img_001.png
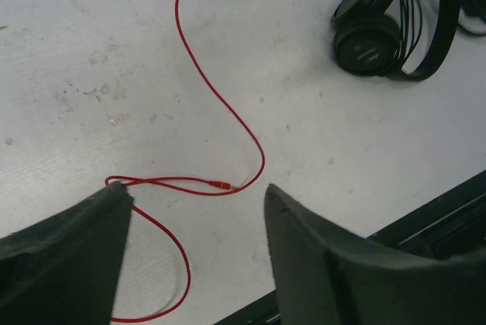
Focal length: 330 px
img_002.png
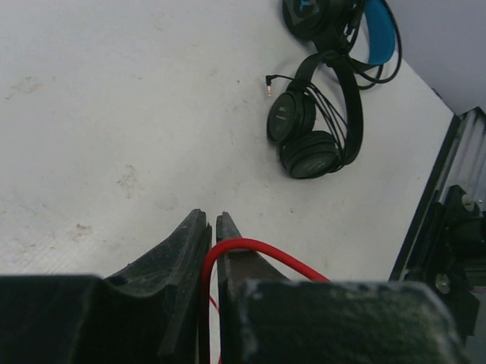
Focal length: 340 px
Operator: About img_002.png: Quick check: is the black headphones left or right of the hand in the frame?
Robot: Right.
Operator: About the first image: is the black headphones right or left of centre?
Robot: Right.
